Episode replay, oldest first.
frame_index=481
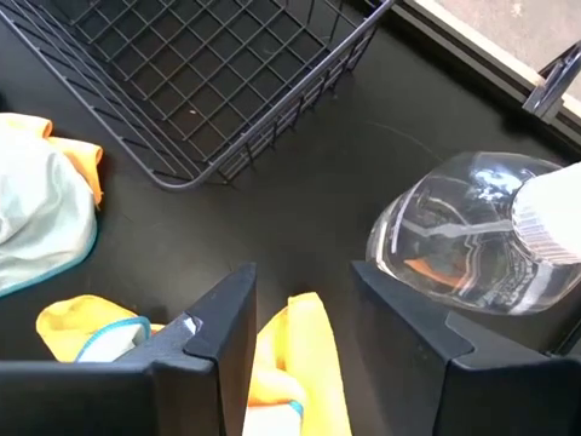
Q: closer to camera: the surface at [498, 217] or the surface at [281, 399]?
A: surface at [498, 217]
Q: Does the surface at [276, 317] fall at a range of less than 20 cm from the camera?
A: No
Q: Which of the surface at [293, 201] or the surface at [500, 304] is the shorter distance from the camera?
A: surface at [500, 304]
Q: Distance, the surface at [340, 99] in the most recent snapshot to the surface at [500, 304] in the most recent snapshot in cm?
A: 23.5
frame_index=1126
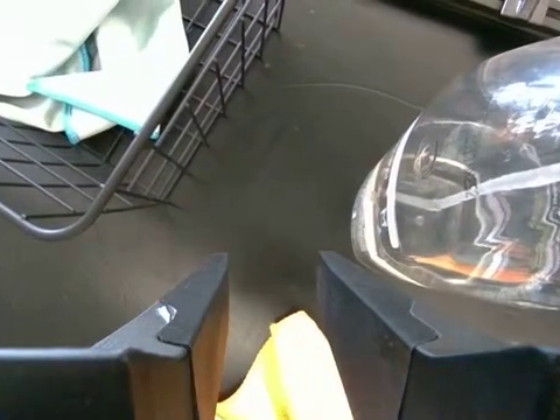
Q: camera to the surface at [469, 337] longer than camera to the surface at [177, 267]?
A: No
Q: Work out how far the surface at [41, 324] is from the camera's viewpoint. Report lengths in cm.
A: 26.3
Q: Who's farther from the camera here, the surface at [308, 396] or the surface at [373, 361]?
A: surface at [308, 396]
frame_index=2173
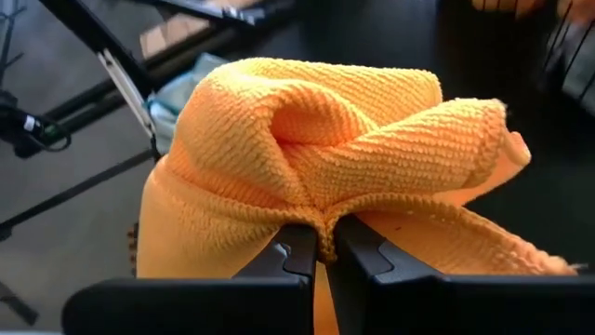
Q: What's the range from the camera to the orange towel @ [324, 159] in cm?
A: 9.1
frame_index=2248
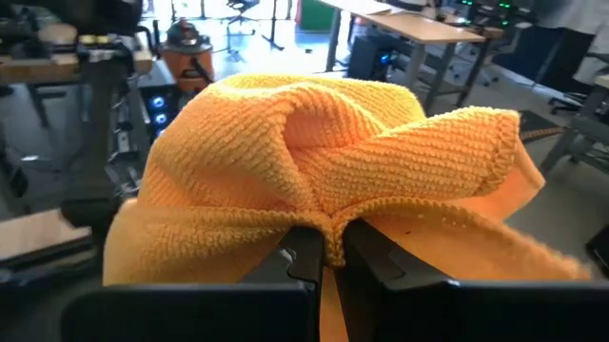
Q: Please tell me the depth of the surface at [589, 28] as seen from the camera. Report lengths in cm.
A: 357.6
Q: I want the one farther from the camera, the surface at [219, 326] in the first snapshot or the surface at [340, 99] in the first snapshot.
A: surface at [340, 99] in the first snapshot
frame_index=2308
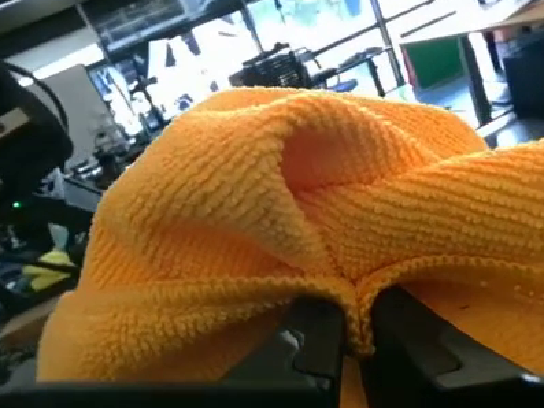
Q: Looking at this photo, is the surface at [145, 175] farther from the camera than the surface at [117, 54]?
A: No
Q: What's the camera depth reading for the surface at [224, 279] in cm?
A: 9.2
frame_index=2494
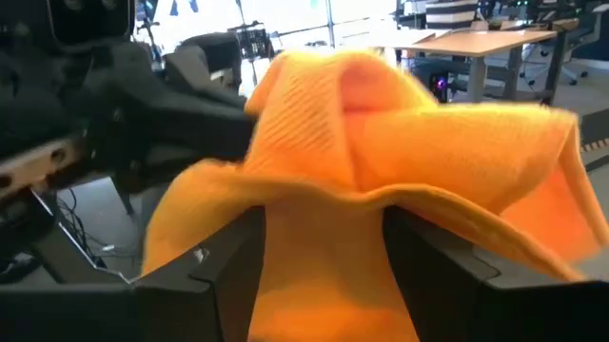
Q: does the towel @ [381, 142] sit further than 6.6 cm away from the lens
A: Yes
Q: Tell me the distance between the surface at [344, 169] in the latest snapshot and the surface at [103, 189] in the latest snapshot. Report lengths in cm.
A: 317.4
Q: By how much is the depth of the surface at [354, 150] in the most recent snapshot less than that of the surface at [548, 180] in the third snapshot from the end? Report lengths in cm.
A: 235.8
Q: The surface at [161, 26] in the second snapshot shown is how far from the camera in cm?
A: 25.8
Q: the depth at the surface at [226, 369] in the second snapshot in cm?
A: 25.6
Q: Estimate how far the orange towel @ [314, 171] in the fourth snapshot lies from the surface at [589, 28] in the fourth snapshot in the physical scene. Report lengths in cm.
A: 508.5
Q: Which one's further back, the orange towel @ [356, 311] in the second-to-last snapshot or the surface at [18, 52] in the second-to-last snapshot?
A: surface at [18, 52] in the second-to-last snapshot
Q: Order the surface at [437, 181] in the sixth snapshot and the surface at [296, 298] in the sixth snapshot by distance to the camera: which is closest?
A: surface at [437, 181] in the sixth snapshot
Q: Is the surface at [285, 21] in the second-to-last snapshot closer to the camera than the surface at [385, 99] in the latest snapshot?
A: No
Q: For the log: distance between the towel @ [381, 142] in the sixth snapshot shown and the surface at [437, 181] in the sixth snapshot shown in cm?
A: 2.0
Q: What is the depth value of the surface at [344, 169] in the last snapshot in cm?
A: 9.7
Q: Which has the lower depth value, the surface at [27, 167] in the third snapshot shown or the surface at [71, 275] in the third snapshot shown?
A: surface at [71, 275] in the third snapshot shown
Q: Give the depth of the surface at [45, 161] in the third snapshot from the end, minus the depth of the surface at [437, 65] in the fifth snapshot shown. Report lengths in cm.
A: -244.5
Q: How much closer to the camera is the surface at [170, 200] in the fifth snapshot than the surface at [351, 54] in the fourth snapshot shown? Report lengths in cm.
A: 349.7
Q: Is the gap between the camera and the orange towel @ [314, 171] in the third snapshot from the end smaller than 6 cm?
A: No
